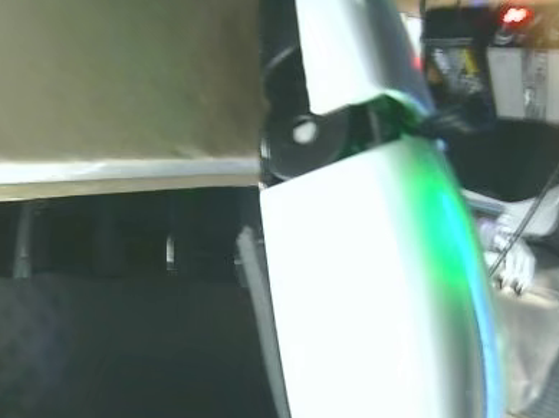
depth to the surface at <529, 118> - 23.9 inches
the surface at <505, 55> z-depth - 20.3 inches
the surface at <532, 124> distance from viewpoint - 24.3 inches
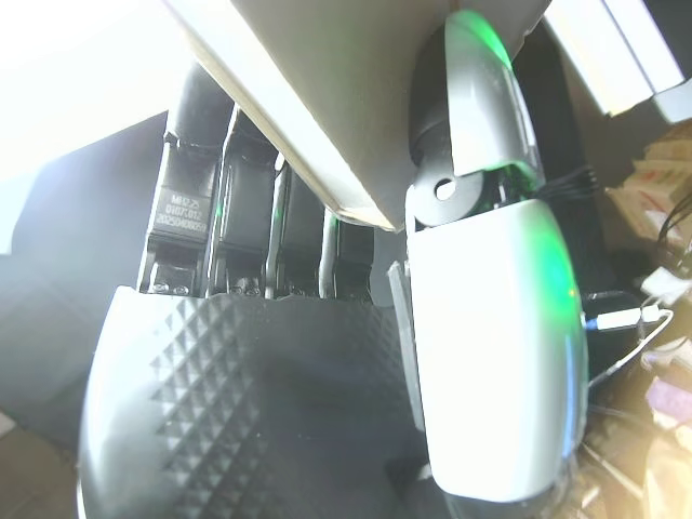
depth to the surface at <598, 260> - 37.1 inches
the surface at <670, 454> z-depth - 32.2 inches
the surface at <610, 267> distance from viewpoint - 38.2 inches
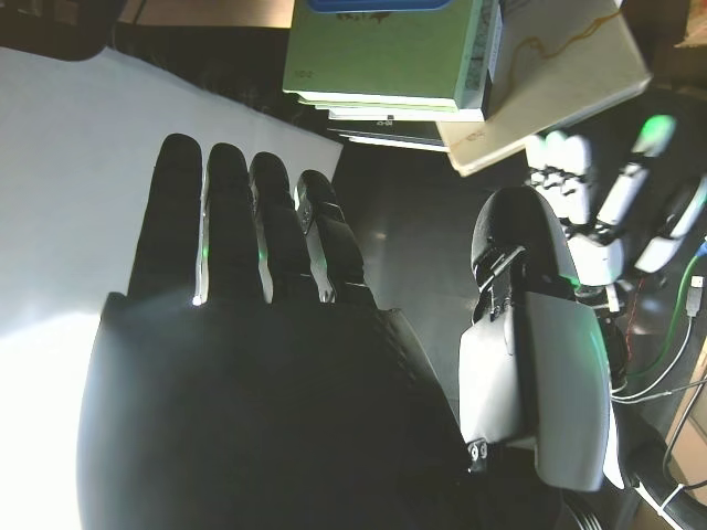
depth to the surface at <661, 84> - 27.9 inches
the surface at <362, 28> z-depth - 11.2 inches
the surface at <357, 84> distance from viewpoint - 11.4 inches
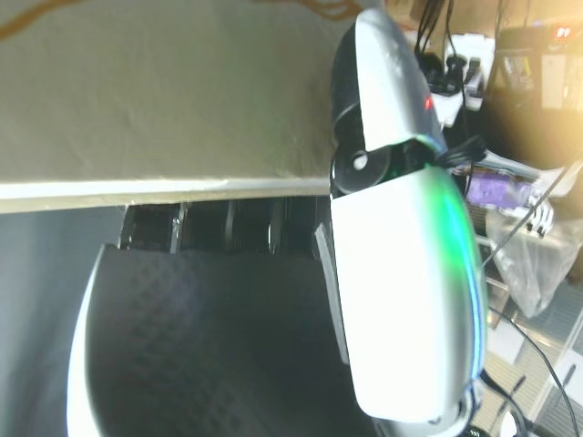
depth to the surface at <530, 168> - 26.7 inches
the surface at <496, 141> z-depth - 26.5 inches
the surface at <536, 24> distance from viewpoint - 16.3 inches
